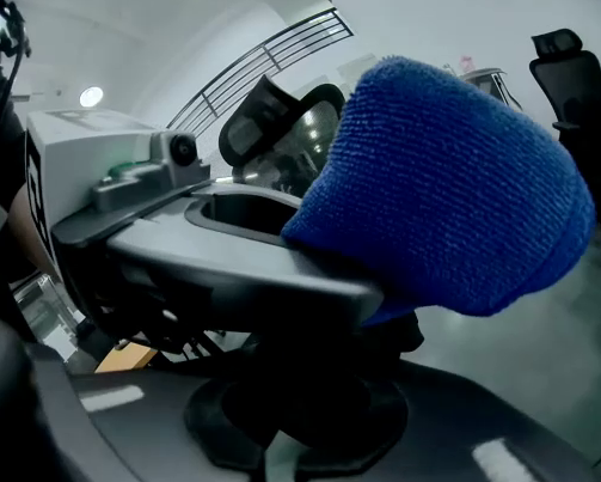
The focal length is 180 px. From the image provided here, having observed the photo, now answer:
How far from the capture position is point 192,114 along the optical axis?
304.2 centimetres

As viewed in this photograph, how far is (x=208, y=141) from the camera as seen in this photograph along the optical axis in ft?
10.645

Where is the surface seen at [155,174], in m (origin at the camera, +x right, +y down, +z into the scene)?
(-0.085, -0.040, 0.087)

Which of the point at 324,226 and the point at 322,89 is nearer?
the point at 324,226

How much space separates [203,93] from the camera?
2861 mm

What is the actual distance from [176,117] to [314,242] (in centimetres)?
484.0

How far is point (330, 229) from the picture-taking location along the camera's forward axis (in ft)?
0.205

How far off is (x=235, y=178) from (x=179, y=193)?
67.8cm

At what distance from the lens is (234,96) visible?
2.910 m

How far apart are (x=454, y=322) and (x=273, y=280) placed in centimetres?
104.0

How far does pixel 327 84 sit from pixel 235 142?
36.2 centimetres

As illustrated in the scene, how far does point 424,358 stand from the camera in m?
0.585

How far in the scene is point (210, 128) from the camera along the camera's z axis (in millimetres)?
3149

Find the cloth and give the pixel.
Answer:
(459, 214)

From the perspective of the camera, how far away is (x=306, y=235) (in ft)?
0.225

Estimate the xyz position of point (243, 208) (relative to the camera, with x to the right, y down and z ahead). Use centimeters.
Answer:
(-3.8, -2.2, 11.6)

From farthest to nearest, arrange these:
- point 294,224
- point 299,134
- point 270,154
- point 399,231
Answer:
point 270,154
point 299,134
point 294,224
point 399,231

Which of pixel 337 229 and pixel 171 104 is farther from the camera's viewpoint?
pixel 171 104
